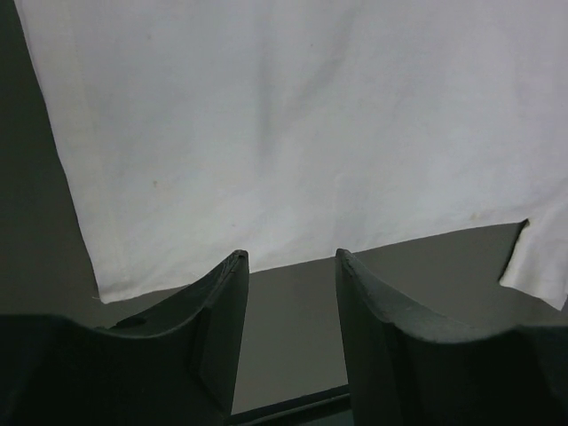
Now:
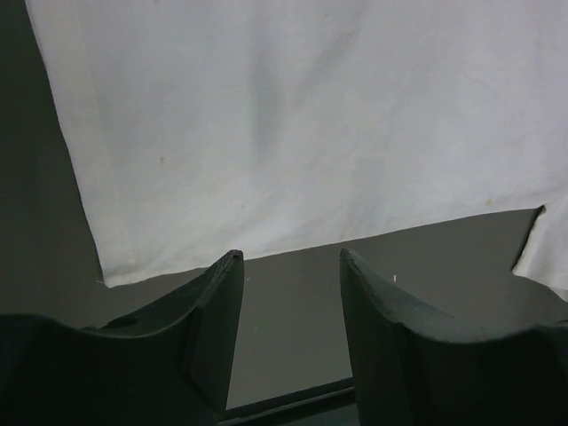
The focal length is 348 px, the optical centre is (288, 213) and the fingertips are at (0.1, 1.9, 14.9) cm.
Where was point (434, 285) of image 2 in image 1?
[421, 297]
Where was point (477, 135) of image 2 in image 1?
[462, 153]
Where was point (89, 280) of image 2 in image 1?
[85, 297]
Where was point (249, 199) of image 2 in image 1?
[242, 216]
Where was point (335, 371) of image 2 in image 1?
[330, 379]
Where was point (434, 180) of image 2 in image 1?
[419, 197]
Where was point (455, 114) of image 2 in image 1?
[440, 133]
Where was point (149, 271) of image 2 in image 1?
[143, 288]
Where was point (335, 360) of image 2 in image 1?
[330, 369]
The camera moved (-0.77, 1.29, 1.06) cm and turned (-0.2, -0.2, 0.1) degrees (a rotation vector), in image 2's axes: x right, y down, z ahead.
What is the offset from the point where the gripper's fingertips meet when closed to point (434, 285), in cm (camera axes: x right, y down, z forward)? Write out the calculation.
Same point in image 1: (421, 297)
Lens distortion: small
Without the rotation = (421, 297) rotated by (0.2, 0.2, -0.1) degrees = (422, 296)
Shift in x = 422 − 434 = -12 px
Pixels from centre = 422 − 288 = 134 px
Depth = (focal length × move right − pixels from centre × move ahead) ÷ shift = (348 × (-0.77) − 134 × 1.06) ÷ (-12) = (-267.96 − 142.04) ÷ (-12) = -410 ÷ (-12) = 34.2 cm
Right of the camera ≈ 14.5 cm
Down from the camera ≈ 7.1 cm
From the fingertips = (right, down, depth) − fingertips = (14.5, 7.1, 34.2) − (0.1, 1.9, 14.9) = (14.4, 5.2, 19.3) cm
Is that point where the fingertips would close? no
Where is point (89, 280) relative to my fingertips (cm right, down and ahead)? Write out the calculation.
Same point in image 1: (85, 297)
Lens distortion: small
Without the rotation = (85, 297) rotated by (0.2, 0.2, -0.1) degrees = (87, 296)
Shift in y = 296 − 280 = 16 px
Pixels from centre = 296 − 213 = 83 px
Depth = (focal length × move down − pixels from centre × move ahead) ÷ shift = (348 × 1.29 − 83 × 1.06) ÷ 16 = (448.92 − 87.98) ÷ 16 = 360.94 ÷ 16 = 22.6 cm
Right of the camera ≈ -13.1 cm
Down from the camera ≈ 4.4 cm
From the fingertips = (right, down, depth) − fingertips = (-13.1, 4.4, 22.6) − (0.1, 1.9, 14.9) = (-13.2, 2.5, 7.7) cm
Is that point where the fingertips would close? no
